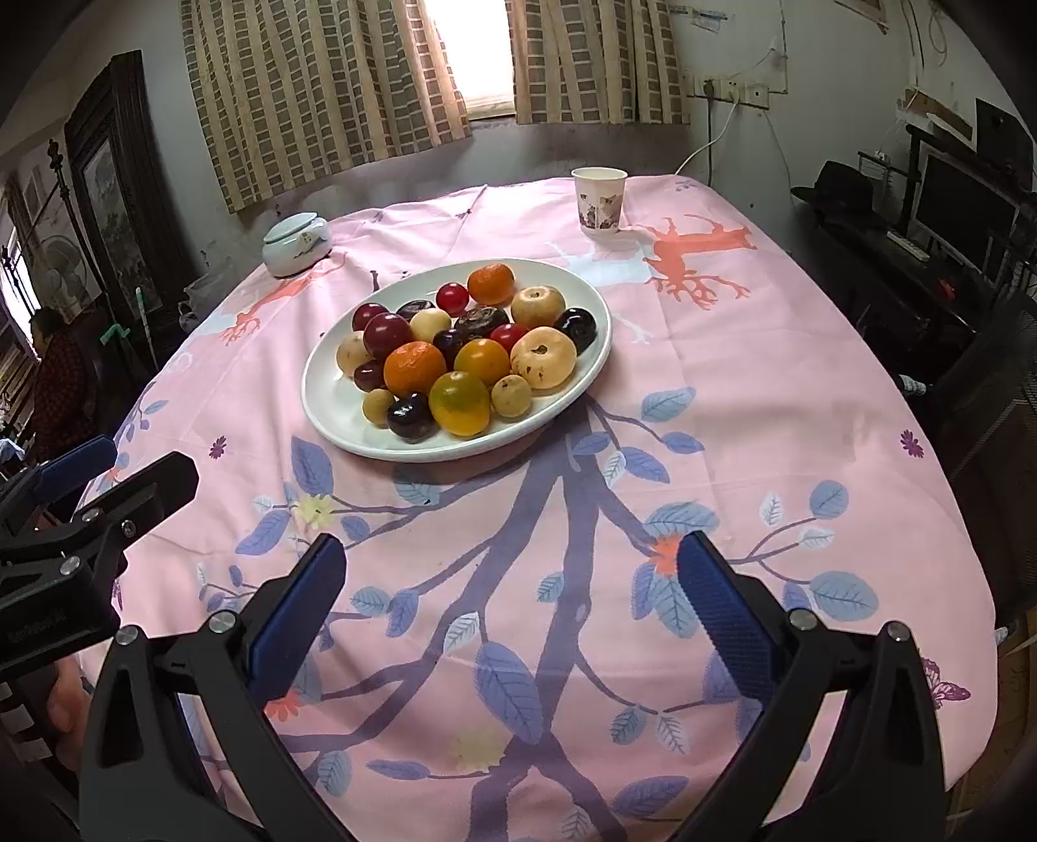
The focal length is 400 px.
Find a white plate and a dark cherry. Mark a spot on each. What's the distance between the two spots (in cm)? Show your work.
White plate: at (332, 399), depth ≈ 30.5 cm
Dark cherry: at (574, 322), depth ≈ 28.7 cm
Gap in the image plane ≈ 20.1 cm
Depth gap = 30.5 − 28.7 = 1.8 cm
Distance = √(gap in the image plane² + depth gap²) = √(20.1² + 1.8²) = 20.2 cm
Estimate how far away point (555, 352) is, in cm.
26.7
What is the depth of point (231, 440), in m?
0.312
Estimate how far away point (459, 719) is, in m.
0.148
